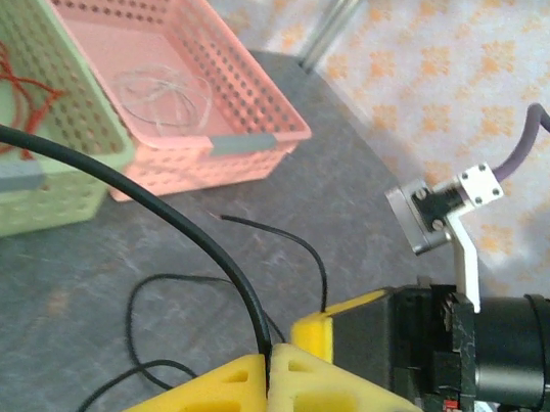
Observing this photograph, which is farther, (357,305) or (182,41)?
(182,41)

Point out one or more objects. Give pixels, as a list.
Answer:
- black cable (189,227)
- pale cable (164,85)

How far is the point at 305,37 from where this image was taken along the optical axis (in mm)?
784

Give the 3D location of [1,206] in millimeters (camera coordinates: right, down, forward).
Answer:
(-168, 0, 242)

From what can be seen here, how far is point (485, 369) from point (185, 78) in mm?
465

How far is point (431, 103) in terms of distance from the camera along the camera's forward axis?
2.266 ft

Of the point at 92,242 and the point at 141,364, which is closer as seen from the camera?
the point at 141,364

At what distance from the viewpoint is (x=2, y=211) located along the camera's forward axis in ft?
0.811

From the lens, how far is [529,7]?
22.92 inches

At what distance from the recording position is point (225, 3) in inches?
23.97

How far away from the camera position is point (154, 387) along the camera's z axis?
264 mm

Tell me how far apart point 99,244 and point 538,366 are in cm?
29.4

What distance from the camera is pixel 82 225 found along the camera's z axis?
1.030ft

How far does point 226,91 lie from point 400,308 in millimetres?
371

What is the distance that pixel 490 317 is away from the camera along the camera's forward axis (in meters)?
0.206

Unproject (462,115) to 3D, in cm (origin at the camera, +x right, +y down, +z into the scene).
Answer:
(30.6, -14.8, 66.2)

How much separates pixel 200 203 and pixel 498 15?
53.5 centimetres

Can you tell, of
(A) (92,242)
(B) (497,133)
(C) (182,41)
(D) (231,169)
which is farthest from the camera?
(B) (497,133)
